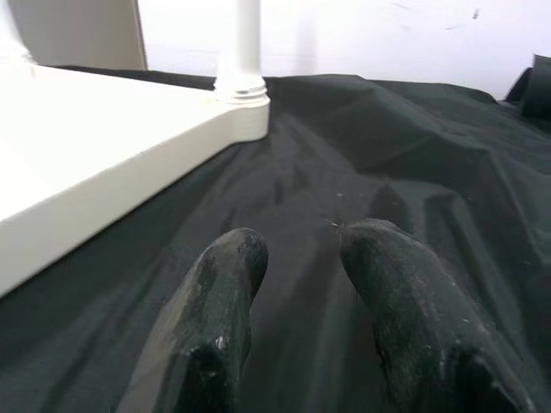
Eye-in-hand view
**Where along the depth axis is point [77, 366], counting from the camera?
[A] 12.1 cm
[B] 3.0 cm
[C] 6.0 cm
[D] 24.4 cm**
A

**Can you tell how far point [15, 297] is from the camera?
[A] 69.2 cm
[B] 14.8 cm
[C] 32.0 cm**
B

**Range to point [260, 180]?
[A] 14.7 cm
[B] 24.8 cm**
B

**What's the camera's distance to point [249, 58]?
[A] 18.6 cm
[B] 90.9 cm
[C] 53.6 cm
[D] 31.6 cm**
D

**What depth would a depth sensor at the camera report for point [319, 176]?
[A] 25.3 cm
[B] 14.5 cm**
A

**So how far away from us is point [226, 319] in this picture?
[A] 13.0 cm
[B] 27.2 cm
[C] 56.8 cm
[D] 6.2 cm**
D

